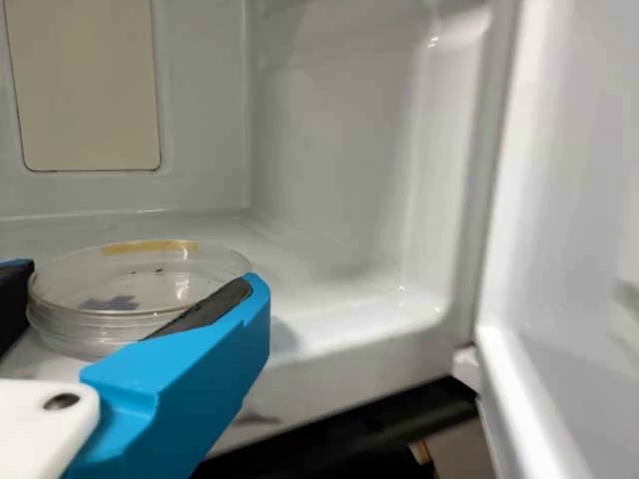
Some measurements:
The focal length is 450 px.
Question: camera-to-surface at <227, 69> minus camera-to-surface at <399, 22>?
1. 17.0 cm
2. 53.1 cm
3. 30.1 cm
Answer: 1

Question: Is the surface at <388, 72> nearer than 13 cm to the camera or not?
1. Yes
2. No
Answer: 2

Question: Find the depth of the surface at <35, 73>.
1. 17.3 cm
2. 35.5 cm
3. 8.4 cm
4. 72.8 cm
Answer: 2

Question: Which of the surface at <486, 18> and the surface at <197, 21> is the camera farther from?
1. the surface at <197, 21>
2. the surface at <486, 18>
Answer: 1

Question: Could you estimate how far the surface at <22, 73> is from the camera?
1. 137.6 cm
2. 272.5 cm
3. 69.5 cm
4. 35.1 cm
Answer: 4

